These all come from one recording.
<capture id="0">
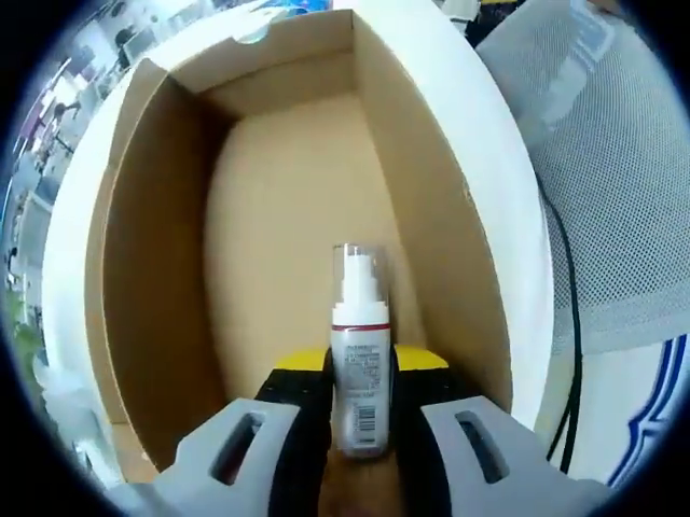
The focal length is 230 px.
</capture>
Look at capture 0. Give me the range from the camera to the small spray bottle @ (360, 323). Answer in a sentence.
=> The estimated depth of the small spray bottle @ (360, 323) from the camera is 10.4 centimetres.
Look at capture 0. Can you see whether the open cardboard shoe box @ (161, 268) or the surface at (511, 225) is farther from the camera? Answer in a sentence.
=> Looking at the open cardboard shoe box @ (161, 268) and the surface at (511, 225), the one further back is the surface at (511, 225).
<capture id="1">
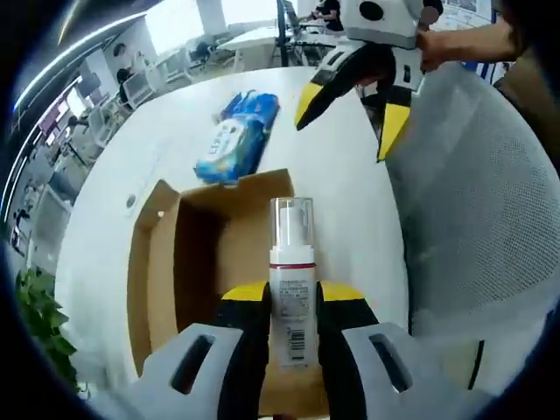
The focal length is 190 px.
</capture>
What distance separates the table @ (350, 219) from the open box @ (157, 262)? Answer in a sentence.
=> A straight line from the table @ (350, 219) to the open box @ (157, 262) would be 30.8 centimetres long.
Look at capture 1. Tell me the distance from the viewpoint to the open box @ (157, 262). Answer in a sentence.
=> The z-distance from the camera to the open box @ (157, 262) is 21.6 centimetres.
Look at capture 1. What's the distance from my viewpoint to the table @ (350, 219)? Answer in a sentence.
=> Measured from the camera, the table @ (350, 219) is 28.5 centimetres away.
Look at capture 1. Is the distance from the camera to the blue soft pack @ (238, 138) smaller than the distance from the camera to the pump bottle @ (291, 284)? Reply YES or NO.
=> NO
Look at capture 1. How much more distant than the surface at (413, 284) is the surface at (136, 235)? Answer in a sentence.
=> The depth gap between the surface at (413, 284) and the farther surface at (136, 235) is 4.1 centimetres.
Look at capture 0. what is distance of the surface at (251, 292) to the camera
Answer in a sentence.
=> Seen from the camera, the surface at (251, 292) lies at a depth of 14.0 centimetres.
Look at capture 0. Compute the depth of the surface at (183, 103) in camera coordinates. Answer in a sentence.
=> The range from the camera to the surface at (183, 103) is 11.9 centimetres.
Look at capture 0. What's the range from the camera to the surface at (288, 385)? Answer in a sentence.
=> From the look of it, the surface at (288, 385) is 7.2 centimetres from the camera.
